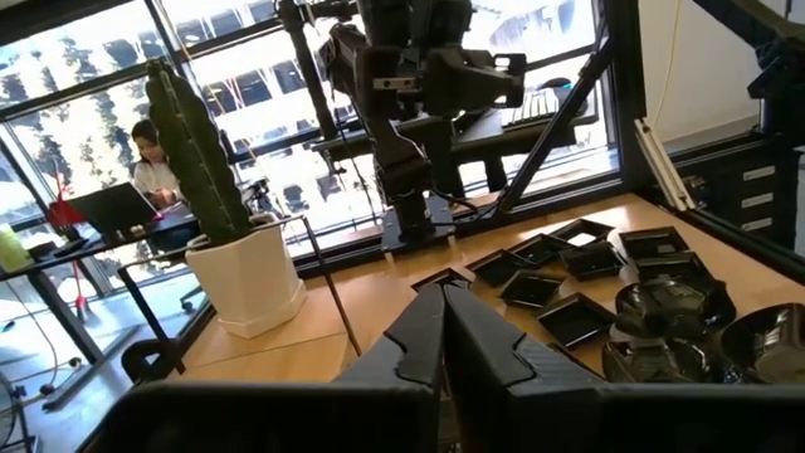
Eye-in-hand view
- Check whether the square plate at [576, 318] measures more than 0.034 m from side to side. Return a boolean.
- true
